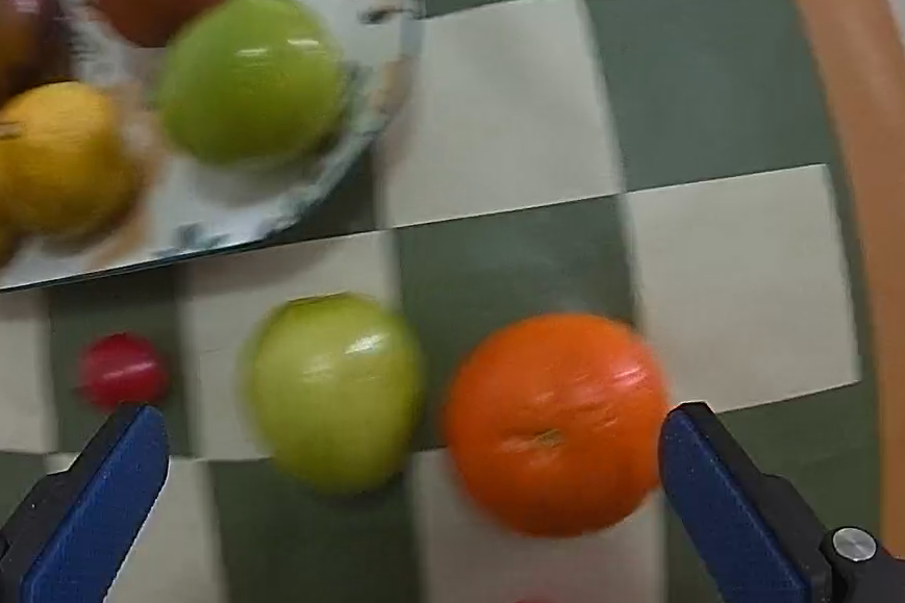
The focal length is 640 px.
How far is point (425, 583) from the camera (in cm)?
19.5
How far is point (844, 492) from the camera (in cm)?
16.7
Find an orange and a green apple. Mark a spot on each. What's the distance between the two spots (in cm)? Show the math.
Orange: pixel (557, 407), depth ~ 15.3 cm
Green apple: pixel (331, 370), depth ~ 16.8 cm
Difference across the image ~ 5.8 cm
Depth difference = 16.8 - 15.3 = 1.5 cm
Total distance = sqrt(difference across the image**2 + depth difference**2) = sqrt(5.8**2 + 1.5**2) = 6.0 cm
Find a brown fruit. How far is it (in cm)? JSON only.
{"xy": [7, 41], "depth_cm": 21.4}
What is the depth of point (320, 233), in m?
0.223
